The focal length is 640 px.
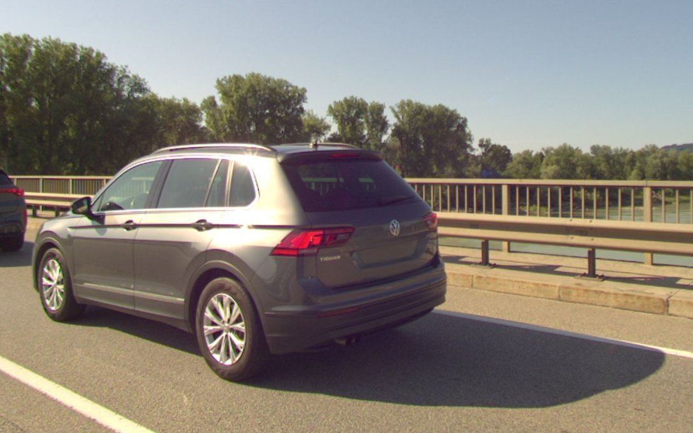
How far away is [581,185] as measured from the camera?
26.8ft

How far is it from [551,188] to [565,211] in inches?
14.2

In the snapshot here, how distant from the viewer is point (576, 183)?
8.18m

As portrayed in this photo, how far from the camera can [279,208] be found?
4.11 metres

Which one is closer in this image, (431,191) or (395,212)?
(395,212)

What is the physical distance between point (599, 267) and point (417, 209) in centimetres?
427

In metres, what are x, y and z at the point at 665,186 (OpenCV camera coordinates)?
(3.79, -0.35, 7.49)

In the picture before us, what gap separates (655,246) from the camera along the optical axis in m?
6.22

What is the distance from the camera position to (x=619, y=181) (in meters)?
7.84

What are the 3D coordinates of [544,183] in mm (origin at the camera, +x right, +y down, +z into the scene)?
(2651, -447, 8452)

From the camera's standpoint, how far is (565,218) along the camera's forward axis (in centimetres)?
685

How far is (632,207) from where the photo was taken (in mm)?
7758

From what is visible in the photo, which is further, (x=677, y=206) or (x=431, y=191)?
(x=677, y=206)

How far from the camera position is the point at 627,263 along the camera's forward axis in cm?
780

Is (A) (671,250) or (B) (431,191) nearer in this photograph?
(B) (431,191)

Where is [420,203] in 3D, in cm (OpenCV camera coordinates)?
(52, -10, 441)

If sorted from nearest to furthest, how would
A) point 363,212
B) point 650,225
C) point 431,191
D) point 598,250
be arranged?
point 363,212 → point 431,191 → point 598,250 → point 650,225

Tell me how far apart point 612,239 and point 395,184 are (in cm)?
325

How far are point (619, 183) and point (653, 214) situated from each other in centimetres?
55

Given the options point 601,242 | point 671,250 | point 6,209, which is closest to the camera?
point 671,250

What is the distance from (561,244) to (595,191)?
1677mm

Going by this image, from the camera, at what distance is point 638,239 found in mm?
6384

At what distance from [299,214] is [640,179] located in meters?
5.31
